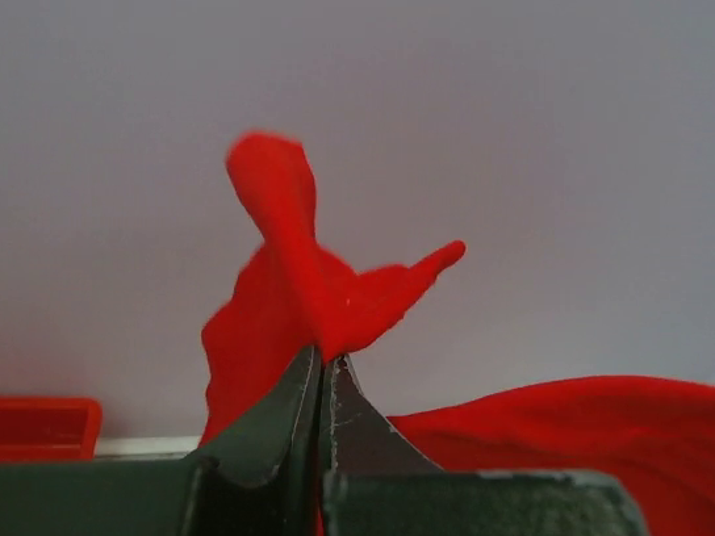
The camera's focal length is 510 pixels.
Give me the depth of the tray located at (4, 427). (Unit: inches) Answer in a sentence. The tray located at (4, 427) appears at a camera distance of 21.1 inches.
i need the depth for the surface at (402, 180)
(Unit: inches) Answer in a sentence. The estimated depth of the surface at (402, 180) from the camera is 16.8 inches.
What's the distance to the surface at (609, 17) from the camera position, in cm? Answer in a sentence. The range from the camera to the surface at (609, 17) is 36.3 centimetres.
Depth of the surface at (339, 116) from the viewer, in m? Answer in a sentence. Measured from the camera, the surface at (339, 116) is 0.377 metres away.
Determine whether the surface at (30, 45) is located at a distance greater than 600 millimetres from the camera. no
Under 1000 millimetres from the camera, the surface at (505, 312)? yes
